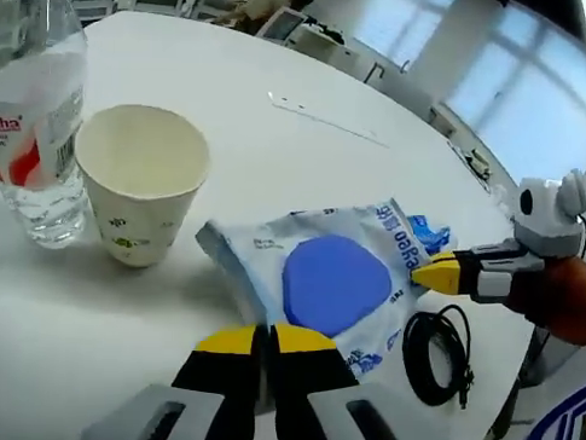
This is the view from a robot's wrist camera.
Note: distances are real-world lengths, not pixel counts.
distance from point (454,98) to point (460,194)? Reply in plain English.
The 3D distance between point (454,98) and point (460,194) comes to 231.9 cm.
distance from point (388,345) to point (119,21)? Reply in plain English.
The 3D distance between point (388,345) and point (119,21) comes to 88.0 cm.
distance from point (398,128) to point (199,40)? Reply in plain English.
The 3D distance between point (398,128) and point (199,40) comes to 61.2 cm.
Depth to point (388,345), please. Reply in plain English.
The depth of point (388,345) is 17.2 cm.
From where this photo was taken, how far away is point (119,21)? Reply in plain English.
In this image, the depth of point (119,21) is roughly 41.6 cm.
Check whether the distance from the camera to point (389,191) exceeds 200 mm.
yes
